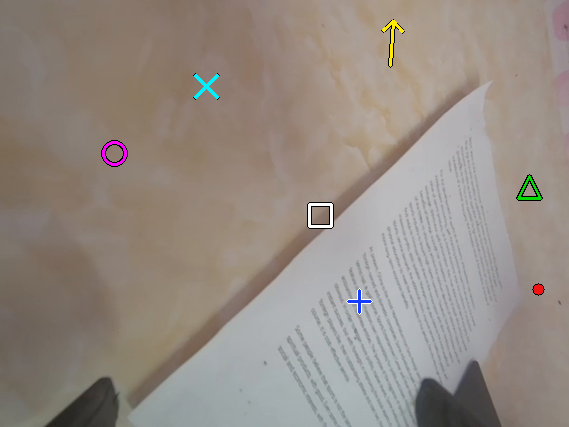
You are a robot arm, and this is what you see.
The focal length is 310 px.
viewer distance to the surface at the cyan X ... 12.5 cm
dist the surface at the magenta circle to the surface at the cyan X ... 4.4 cm
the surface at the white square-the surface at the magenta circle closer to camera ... the surface at the magenta circle
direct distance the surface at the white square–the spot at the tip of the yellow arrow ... 12.0 cm
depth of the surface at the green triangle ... 32.2 cm
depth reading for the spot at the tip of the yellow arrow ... 19.1 cm
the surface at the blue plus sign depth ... 18.6 cm
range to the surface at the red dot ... 35.1 cm
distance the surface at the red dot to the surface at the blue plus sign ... 28.2 cm
